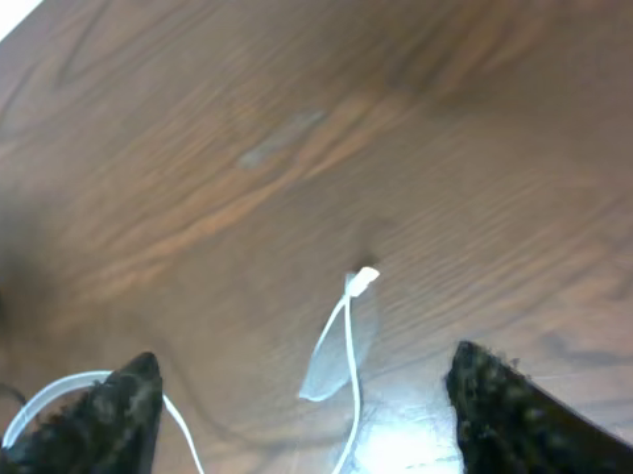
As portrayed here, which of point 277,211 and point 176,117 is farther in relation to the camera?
point 176,117

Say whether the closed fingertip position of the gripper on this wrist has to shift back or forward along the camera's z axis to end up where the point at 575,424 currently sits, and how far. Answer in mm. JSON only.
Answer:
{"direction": "back", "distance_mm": 28}

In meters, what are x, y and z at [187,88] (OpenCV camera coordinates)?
(-0.121, -0.140, 0.396)

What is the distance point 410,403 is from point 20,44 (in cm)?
55.5

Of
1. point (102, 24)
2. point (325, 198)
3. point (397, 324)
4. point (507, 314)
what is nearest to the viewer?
point (507, 314)

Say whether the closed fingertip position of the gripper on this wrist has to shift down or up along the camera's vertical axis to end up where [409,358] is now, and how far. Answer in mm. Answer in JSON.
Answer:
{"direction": "down", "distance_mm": 56}

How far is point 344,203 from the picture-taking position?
343 mm

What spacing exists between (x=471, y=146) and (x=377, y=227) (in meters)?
0.089

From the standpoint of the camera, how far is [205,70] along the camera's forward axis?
0.392 meters

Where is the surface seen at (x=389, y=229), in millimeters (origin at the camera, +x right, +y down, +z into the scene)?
(56, -6, 331)

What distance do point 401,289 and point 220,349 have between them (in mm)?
163

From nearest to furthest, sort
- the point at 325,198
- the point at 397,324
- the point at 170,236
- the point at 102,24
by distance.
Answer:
the point at 397,324 < the point at 325,198 < the point at 170,236 < the point at 102,24

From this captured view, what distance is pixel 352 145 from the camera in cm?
34.4

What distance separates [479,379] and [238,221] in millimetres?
300

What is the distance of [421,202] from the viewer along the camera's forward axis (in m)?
0.325

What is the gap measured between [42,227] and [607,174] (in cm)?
50.8

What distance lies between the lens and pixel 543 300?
0.296m

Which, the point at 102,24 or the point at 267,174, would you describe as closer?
the point at 267,174

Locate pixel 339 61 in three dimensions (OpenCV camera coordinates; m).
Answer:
(0.019, -0.145, 0.353)

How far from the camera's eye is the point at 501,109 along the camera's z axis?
0.313m

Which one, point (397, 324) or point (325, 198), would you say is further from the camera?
point (325, 198)

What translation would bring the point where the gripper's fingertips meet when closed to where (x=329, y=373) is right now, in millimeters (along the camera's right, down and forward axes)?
(14, 73, 243)

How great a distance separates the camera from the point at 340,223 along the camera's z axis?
0.343m

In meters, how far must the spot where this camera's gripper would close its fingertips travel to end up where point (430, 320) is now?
0.241

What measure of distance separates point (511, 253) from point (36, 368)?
464 millimetres

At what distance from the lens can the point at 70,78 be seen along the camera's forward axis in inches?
17.40

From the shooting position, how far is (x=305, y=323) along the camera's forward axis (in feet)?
1.135
